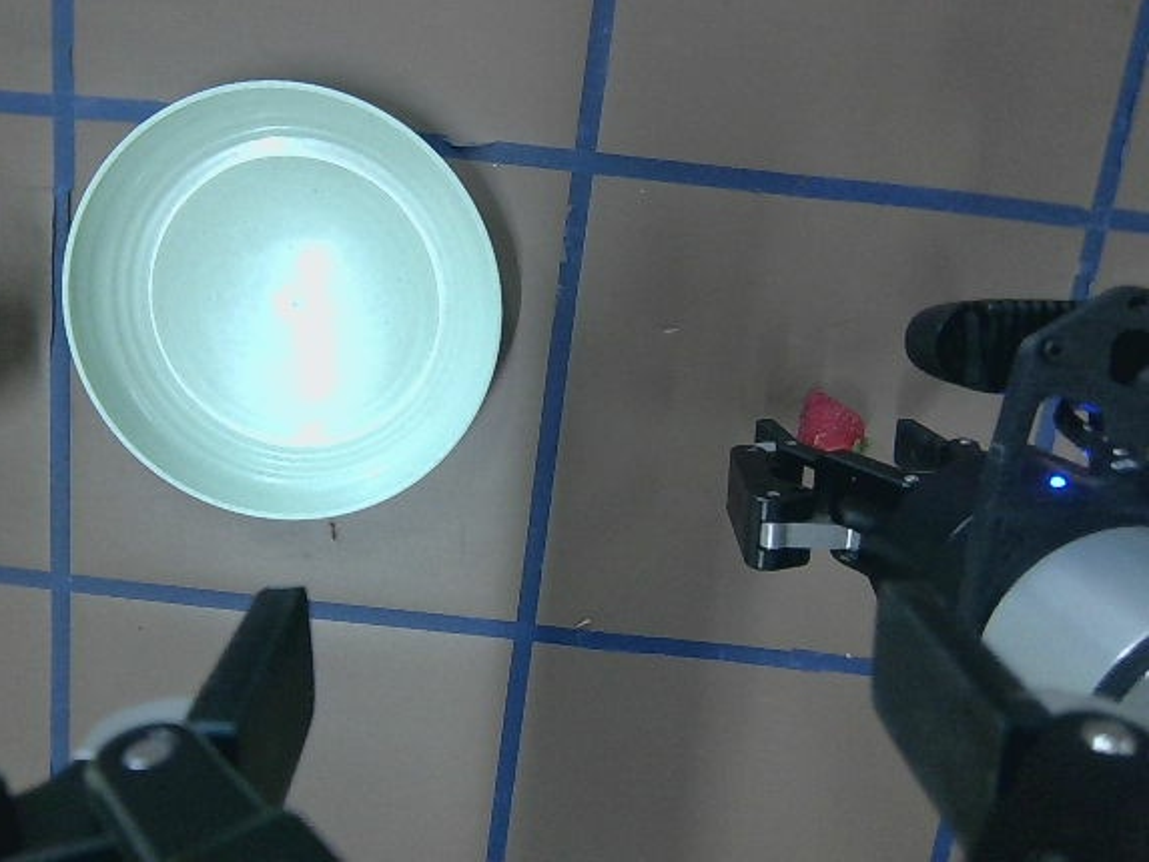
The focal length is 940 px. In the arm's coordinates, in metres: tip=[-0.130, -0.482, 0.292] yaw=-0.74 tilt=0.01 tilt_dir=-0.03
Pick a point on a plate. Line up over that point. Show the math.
Plate: at (281, 299)
Spot straight below the gripper: (558, 336)
Error right in the image ~ -0.129 m
Error up in the image ~ 0.021 m
Image right, in the arm's axes = (cos(yaw), sin(yaw)) = (cos(-0.74), sin(-0.74)) = (0.738, -0.674)
Image up, in the arm's axes = (-sin(yaw), cos(yaw)) = (0.674, 0.738)
Move = error right * image right + error up * image up = -0.129 * (0.738, -0.674) + 0.021 * (0.674, 0.738) = (-0.081, 0.102) m
New position = tip + move = (-0.130, -0.482) + (-0.081, 0.102) = (-0.211, -0.380) m
Length of the move = sqrt((-0.081)**2 + 0.102**2) = 0.130 m
Lined up to begin with (within 0.02 m)? 0.130 >= 0.02, so no
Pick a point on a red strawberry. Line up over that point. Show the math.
Red strawberry: at (831, 425)
Spot straight below the gripper: (558, 336)
Error right in the image ~ 0.125 m
Error up in the image ~ -0.040 m
Image right, in the arm's axes = (cos(yaw), sin(yaw)) = (cos(-0.74), sin(-0.74)) = (0.738, -0.674)
Image up, in the arm's axes = (-sin(yaw), cos(yaw)) = (0.674, 0.738)
Move = error right * image right + error up * image up = 0.125 * (0.738, -0.674) + (-0.040) * (0.674, 0.738) = (0.065, -0.114) m
New position = tip + move = (-0.130, -0.482) + (0.065, -0.114) = (-0.065, -0.596) m
Length of the move = sqrt(0.065**2 + (-0.114)**2) = 0.131 m
Lined up to begin with (within 0.02 m)? 0.131 >= 0.02, so no
